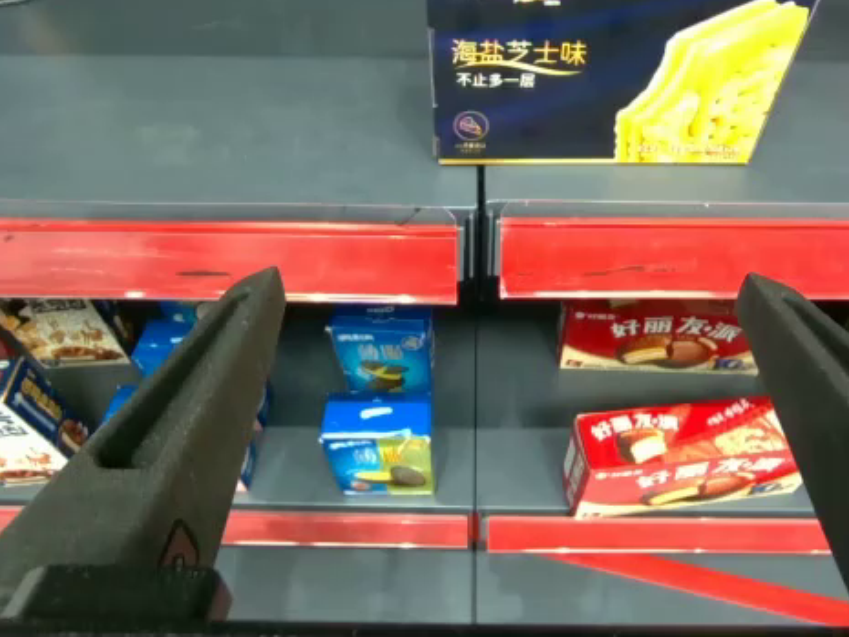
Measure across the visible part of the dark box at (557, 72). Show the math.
Real span ≈ 14.9 cm
Edges: (431, 72), (786, 72)
Span in pixels = 786 − 431 = 355 px
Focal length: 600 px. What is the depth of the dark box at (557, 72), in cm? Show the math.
Distance from the camera = focal length × real span / span in pixels = 600 × 14.9 / 355 = 25.2 cm
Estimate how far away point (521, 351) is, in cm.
68.7
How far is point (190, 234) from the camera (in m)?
0.271
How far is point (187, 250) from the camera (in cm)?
27.5
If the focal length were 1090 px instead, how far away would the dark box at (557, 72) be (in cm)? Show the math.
Distance from the camera = focal length × real span / span in pixels = 1090 × 14.9 / 355 = 45.7 cm
